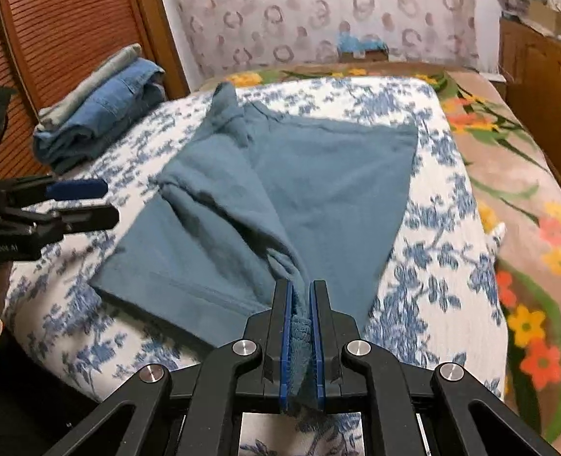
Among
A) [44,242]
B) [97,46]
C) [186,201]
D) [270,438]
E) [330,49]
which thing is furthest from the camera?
[330,49]

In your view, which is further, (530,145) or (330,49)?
(330,49)

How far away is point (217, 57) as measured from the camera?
6.766ft

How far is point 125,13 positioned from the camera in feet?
3.219

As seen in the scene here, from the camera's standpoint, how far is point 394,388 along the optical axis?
6.3cm

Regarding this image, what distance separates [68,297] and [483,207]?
662 mm

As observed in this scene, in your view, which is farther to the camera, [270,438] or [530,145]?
[530,145]

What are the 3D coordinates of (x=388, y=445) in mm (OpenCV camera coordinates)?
(21, 43, 48)

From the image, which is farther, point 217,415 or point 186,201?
point 186,201

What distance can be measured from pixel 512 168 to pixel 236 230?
28.29 inches

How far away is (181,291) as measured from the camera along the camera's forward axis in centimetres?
16.3

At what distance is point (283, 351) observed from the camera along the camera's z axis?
0.083 meters

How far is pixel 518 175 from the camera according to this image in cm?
56.0

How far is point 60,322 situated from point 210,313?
0.142 meters

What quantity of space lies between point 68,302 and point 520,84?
209.1 centimetres

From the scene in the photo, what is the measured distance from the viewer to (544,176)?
538 mm

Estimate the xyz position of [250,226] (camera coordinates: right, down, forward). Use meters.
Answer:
(-0.017, -0.001, 0.183)

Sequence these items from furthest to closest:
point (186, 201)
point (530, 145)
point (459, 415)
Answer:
point (530, 145), point (186, 201), point (459, 415)

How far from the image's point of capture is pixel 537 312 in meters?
0.336

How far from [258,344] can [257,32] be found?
2258 millimetres

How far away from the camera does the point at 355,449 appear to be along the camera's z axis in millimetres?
112

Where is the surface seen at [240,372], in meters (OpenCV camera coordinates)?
(-0.011, 0.038, 0.075)

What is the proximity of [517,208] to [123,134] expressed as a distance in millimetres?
739
